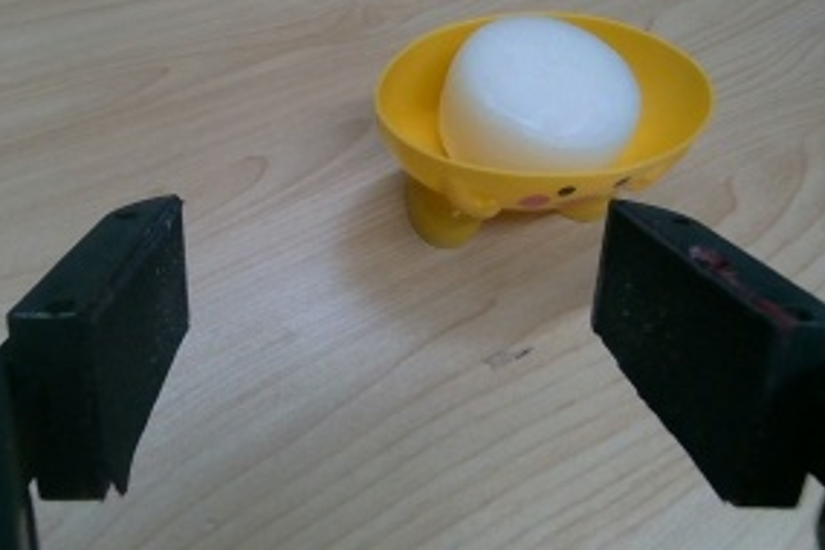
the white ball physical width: 2.5 inches.
